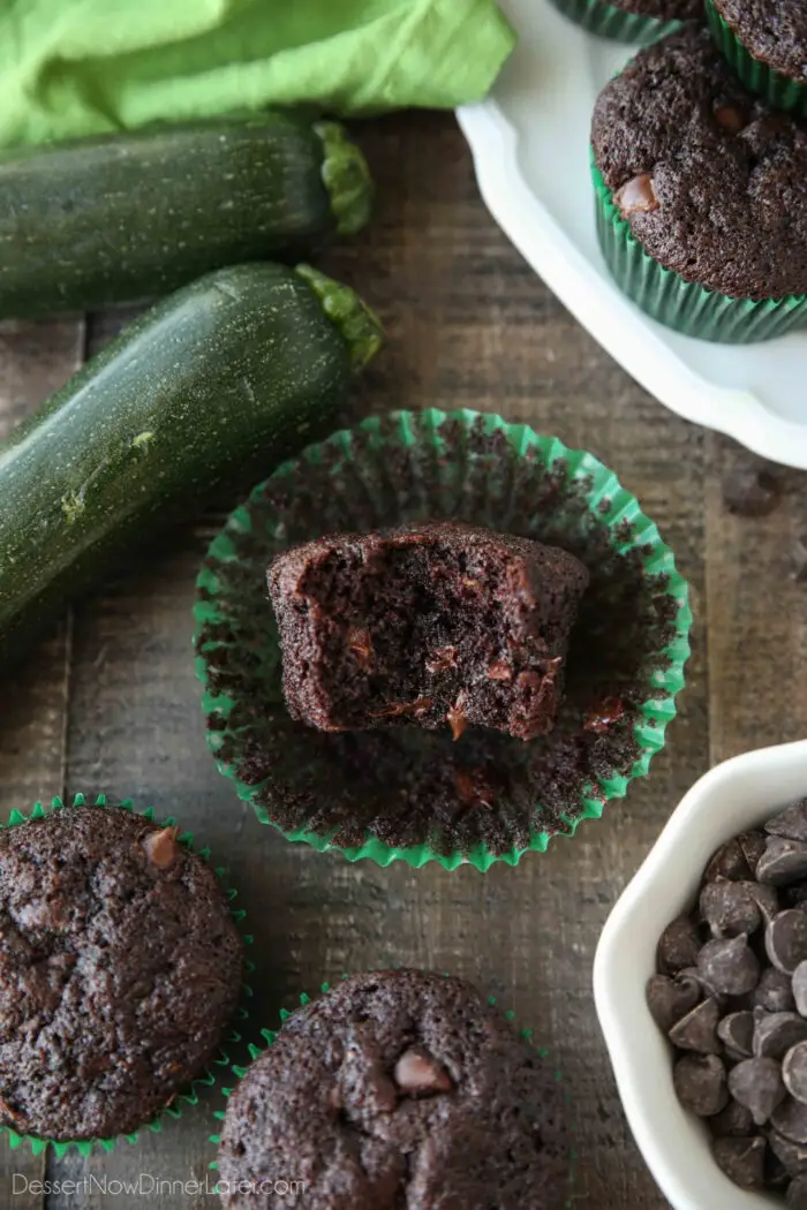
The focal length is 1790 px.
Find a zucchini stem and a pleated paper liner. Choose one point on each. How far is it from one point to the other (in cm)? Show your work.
Zucchini stem: pixel (345, 179), depth ≈ 42.8 cm
Pleated paper liner: pixel (416, 761), depth ≈ 41.9 cm
Offset in the image plane ≈ 13.9 cm
Depth offset = 42.8 − 41.9 = 0.9 cm
Distance = √(offset in the image plane² + depth offset²) = √(13.9² + 0.9²) = 13.9 cm
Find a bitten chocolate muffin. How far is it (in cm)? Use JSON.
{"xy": [425, 629], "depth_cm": 39.4}
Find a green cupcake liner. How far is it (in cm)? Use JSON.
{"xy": [453, 478], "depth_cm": 42.0}
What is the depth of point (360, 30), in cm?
41.5
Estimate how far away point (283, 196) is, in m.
0.421
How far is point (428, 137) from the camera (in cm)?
44.6
